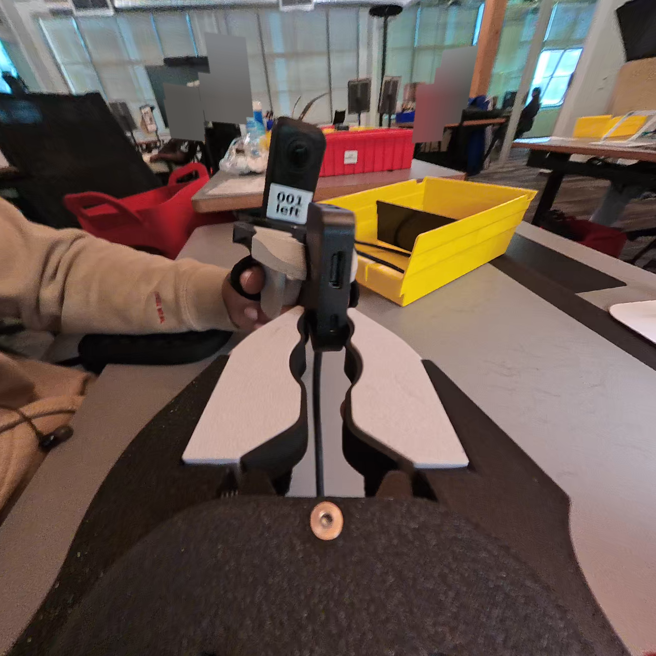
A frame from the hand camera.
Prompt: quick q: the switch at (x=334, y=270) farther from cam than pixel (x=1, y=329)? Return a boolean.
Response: false

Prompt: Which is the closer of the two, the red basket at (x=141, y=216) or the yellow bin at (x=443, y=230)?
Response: The closer one is the yellow bin.

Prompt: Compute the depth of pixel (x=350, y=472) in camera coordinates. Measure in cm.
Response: 20.7 centimeters.

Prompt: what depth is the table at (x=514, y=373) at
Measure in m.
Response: Close to 0.274 meters.

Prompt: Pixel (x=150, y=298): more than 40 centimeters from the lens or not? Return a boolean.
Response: false

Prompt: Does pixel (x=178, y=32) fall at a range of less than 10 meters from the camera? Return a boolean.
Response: true

